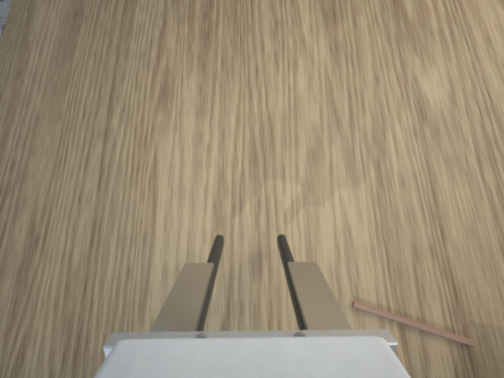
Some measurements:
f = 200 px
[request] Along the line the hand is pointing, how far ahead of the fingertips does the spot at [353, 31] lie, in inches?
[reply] 4.0 in
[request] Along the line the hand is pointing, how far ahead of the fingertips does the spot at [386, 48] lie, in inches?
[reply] 3.4 in
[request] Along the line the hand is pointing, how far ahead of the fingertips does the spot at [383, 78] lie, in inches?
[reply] 2.8 in
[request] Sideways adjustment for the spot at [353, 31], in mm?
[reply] Right by 110 mm
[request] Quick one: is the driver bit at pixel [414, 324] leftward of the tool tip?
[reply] Nope
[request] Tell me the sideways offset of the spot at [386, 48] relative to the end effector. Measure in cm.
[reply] Right by 13.8 cm
